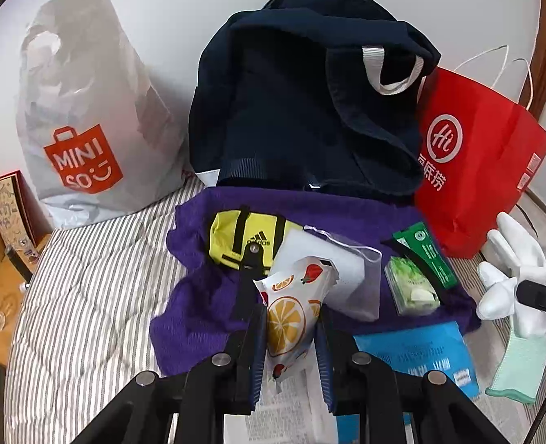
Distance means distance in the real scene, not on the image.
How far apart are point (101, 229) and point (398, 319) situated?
408 millimetres

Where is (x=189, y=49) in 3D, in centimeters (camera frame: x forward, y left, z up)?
(32.4, 14.0, 28.5)

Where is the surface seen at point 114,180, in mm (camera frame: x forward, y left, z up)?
(267, 198, 56)

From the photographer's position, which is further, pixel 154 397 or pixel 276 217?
pixel 276 217

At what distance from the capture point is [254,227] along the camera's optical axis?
29.9 centimetres

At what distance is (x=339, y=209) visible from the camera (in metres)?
0.356

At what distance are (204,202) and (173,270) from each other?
9.3cm

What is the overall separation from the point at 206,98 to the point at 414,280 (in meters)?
0.374

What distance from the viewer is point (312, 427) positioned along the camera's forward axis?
0.162 metres

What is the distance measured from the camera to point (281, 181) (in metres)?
0.343

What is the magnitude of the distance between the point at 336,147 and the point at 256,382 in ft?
1.251

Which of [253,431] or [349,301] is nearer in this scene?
[253,431]

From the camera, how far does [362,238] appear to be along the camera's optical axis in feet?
1.122

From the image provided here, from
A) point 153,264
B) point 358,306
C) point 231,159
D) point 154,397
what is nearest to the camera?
point 154,397

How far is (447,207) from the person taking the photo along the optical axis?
0.316 metres

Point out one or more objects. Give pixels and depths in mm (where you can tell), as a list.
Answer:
- purple towel [195,311]: 207 mm
- Miniso plastic bag [85,127]
- navy backpack [302,115]: 364 mm
- fruit-print packet [289,315]: 103 mm

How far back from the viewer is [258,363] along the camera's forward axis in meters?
0.081

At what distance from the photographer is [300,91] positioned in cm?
33.7
